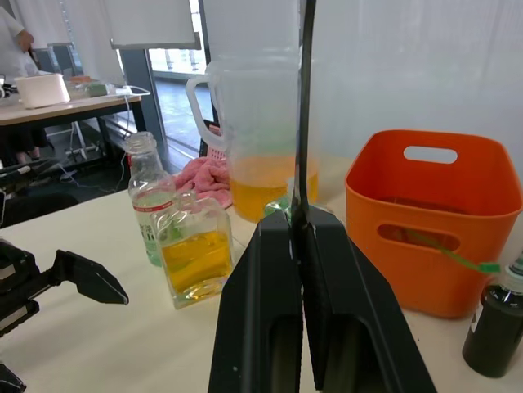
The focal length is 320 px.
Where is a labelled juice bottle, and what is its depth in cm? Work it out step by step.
Pixel: (151, 186)
Edge pixels: (132, 204), (174, 191)
Span in pixels = sqrt((174 - 132)^2 + (204 - 191)^2) = 44 px
Real span ≈ 5.8 cm
Depth = focal length * real span / span in pixels = 320 * 5.8 / 44 = 42.2 cm
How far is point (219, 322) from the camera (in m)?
0.06
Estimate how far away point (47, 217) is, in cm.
62.5
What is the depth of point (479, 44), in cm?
63.5
